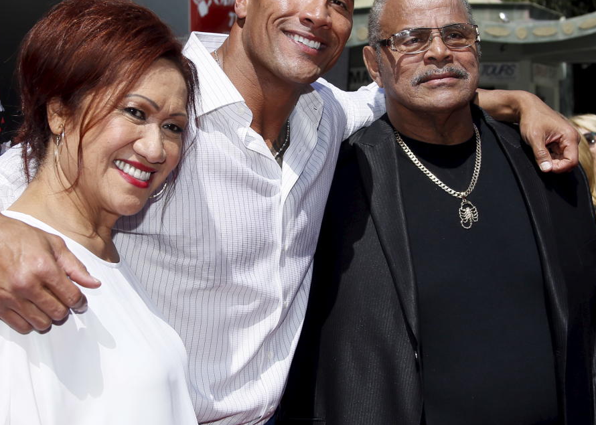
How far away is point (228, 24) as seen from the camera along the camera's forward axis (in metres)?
7.58

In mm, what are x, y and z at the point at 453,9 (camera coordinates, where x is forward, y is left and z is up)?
(2558, -503, 659)

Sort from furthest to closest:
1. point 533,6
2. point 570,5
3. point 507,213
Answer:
1. point 570,5
2. point 533,6
3. point 507,213

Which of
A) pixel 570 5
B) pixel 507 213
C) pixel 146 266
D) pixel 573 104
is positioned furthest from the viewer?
pixel 573 104

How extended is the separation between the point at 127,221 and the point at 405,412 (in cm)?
94

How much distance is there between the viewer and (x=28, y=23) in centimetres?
244

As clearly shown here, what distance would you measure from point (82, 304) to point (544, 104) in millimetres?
1921

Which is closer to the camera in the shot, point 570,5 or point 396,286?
point 396,286

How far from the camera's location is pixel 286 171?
2.27 m

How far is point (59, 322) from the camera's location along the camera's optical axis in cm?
131

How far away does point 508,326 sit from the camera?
7.70 feet

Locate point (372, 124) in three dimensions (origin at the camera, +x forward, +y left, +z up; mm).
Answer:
(2653, -252, 298)

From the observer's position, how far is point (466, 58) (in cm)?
253

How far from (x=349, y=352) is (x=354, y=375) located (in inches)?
2.6

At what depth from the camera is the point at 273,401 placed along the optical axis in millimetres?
2222

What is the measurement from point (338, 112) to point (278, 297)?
0.78 meters

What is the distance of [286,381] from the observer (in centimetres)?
236

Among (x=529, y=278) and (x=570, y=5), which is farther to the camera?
(x=570, y=5)

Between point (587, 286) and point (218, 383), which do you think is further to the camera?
point (587, 286)

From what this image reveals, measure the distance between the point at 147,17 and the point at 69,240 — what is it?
0.50 m

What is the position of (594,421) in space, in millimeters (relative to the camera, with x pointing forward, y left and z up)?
(2532, -944, -667)

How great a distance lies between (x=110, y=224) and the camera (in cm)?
166

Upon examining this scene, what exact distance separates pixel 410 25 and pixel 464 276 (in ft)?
2.76
